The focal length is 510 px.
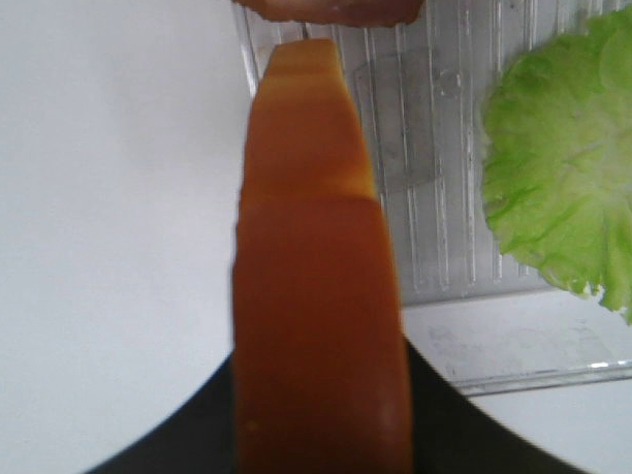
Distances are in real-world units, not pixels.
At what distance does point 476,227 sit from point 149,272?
0.137m

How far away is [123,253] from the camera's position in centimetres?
21.1

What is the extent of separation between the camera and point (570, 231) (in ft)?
0.656

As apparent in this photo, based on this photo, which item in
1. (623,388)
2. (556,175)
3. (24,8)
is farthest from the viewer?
(623,388)

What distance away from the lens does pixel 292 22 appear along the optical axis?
0.567ft

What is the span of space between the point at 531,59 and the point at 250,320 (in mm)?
162

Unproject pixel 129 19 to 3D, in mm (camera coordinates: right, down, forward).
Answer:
(-63, -74, 172)

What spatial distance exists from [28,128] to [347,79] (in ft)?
0.389

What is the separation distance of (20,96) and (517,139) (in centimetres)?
18.2

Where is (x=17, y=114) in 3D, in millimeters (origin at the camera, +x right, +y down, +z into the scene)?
(-109, -45, 185)

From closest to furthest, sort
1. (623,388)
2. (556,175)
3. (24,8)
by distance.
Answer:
(24,8), (556,175), (623,388)

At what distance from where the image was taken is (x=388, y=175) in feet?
0.653

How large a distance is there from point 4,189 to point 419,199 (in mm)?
162

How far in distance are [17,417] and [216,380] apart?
0.693ft

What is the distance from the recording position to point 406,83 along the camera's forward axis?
0.183m

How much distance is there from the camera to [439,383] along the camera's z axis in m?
0.086

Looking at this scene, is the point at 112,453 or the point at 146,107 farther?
the point at 112,453

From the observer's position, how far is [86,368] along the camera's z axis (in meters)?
0.235

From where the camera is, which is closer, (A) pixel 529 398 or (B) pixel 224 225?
(B) pixel 224 225

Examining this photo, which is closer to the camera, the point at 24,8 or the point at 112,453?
the point at 24,8

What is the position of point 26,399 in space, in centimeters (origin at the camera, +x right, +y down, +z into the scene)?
(-13.3, 7.4, 24.2)

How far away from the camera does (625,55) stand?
0.542 feet

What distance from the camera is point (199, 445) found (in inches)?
2.71
